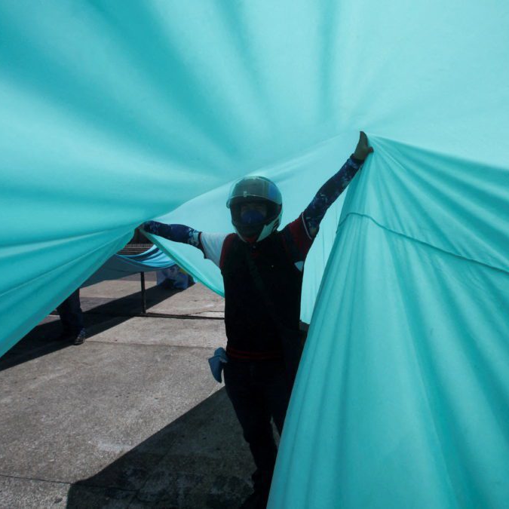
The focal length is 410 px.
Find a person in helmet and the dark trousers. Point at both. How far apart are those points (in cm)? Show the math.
Person in helmet: pixel (262, 298), depth ≈ 220.3 cm
Dark trousers: pixel (258, 409), depth ≈ 228.3 cm
Gap across the image ≈ 63.3 cm
Depth gap = 228.3 - 220.3 = 8.0 cm
Distance = sqrt(gap across the image^2 + depth gap^2) = sqrt(63.3^2 + 8.0^2) = 63.8 cm
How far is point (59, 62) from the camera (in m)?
1.246
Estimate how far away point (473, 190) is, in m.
1.477
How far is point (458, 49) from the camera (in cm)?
138.8
